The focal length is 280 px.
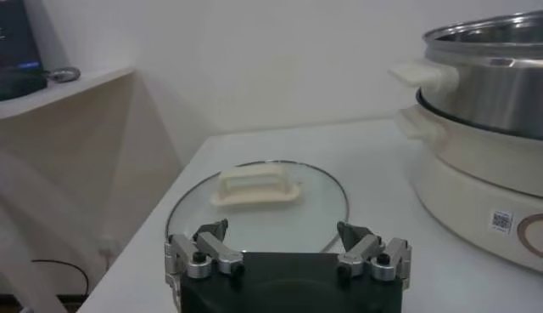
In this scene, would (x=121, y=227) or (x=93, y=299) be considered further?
(x=121, y=227)

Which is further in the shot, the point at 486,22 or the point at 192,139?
the point at 192,139

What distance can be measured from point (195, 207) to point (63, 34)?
1.954ft

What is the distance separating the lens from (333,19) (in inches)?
23.83

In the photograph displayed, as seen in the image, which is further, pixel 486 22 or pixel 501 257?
pixel 486 22

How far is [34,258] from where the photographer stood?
1093 millimetres

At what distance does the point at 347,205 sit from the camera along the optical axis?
41.0cm

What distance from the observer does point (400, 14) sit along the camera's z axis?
1.921 ft

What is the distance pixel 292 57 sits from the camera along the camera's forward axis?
0.649 m

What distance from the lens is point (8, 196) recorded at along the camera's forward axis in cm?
95.5

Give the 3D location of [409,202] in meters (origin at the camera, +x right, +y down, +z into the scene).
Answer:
(0.196, 0.063, 0.399)

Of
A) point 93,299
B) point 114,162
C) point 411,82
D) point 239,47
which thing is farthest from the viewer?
point 114,162

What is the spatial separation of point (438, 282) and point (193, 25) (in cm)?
66.6

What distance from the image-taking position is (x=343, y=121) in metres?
0.702

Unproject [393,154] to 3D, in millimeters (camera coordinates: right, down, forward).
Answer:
(225, -7, 521)

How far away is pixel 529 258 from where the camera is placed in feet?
0.858

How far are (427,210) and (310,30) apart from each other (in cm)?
44.8

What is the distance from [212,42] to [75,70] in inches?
11.59

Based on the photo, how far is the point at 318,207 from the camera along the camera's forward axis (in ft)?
1.368

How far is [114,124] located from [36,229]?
599 mm

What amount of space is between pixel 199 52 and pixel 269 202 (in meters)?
0.431

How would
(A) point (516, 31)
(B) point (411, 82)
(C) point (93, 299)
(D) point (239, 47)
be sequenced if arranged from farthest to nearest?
(D) point (239, 47) → (A) point (516, 31) → (C) point (93, 299) → (B) point (411, 82)

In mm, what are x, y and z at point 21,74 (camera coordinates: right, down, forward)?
(-448, -148, 492)
